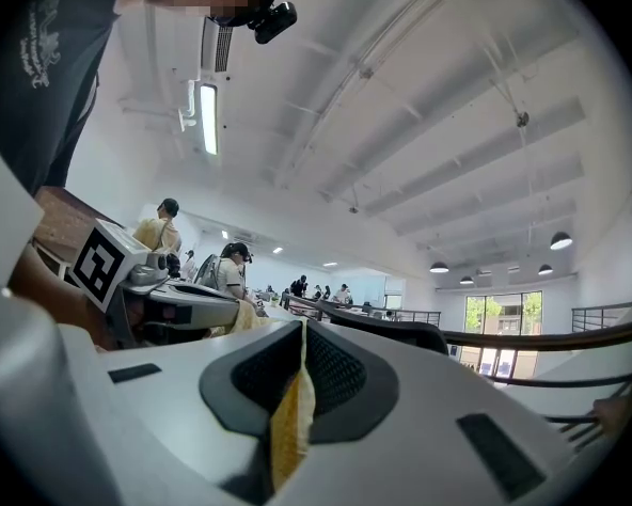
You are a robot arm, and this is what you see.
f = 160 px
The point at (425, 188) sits 316 cm from the camera.
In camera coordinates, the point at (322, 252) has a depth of 434 cm.
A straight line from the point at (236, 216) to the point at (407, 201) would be 436 cm long.
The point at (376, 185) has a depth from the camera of 361 cm.
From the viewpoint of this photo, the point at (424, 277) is 585 cm away.
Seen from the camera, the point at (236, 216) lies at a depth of 350 cm.
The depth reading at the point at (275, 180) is 360 cm.
